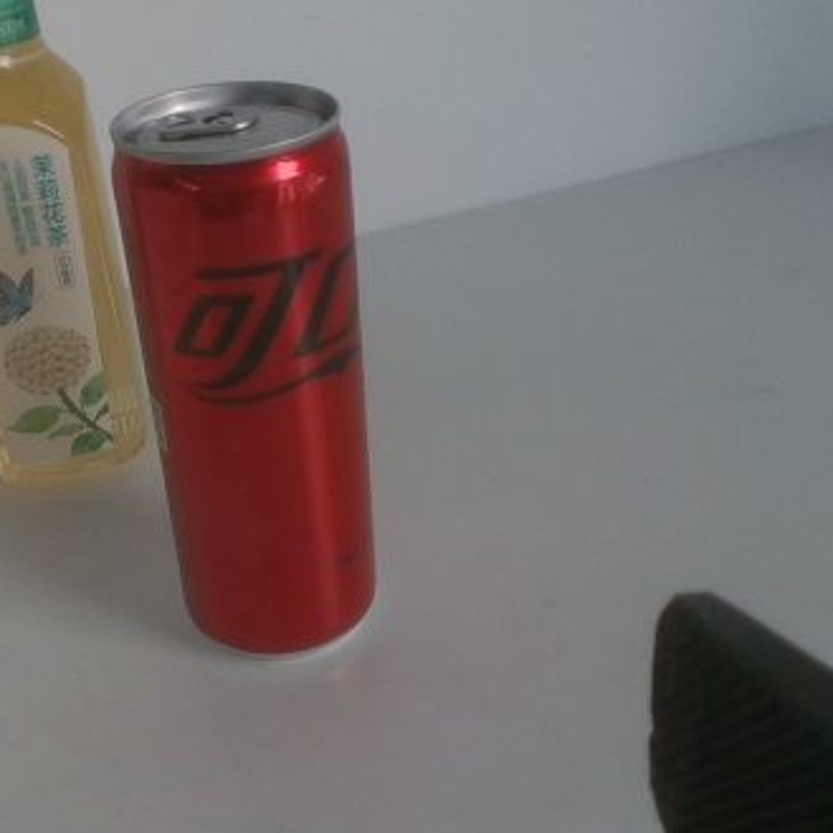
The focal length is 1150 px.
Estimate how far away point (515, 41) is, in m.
0.55
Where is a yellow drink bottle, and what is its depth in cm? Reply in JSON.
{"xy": [8, 274], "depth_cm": 36.4}
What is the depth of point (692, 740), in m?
0.11
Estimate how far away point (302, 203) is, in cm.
24.7
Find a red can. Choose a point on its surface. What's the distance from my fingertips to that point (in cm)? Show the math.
Where the fingertips would meet: at (313, 699), depth ≈ 11.9 cm
Red can: at (249, 375), depth ≈ 26.8 cm
Ahead = object depth − fingertip depth = 26.8 − 11.9 = 14.9 cm
Right of the fingertips ≈ -1.0 cm
Down from the fingertips ≈ -3.7 cm
Total distance = √(ahead² + right² + down²) = √(14.9² + (-1.0)² + (-3.7)²) = 15.4 cm
